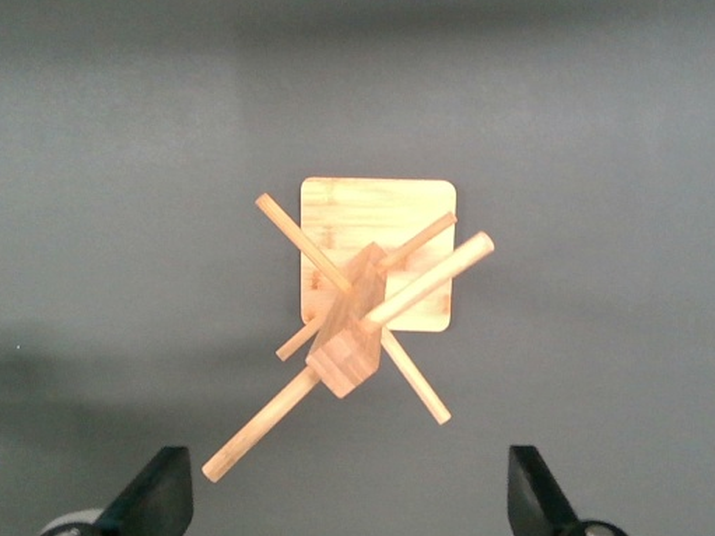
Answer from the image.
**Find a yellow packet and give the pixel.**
I can't find the yellow packet in this picture.

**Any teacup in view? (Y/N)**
N

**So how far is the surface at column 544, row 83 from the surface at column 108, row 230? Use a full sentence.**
The distance of the surface at column 544, row 83 from the surface at column 108, row 230 is about 49.7 cm.

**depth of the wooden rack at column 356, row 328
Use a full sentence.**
The distance from the camera to the wooden rack at column 356, row 328 is 26.6 cm.

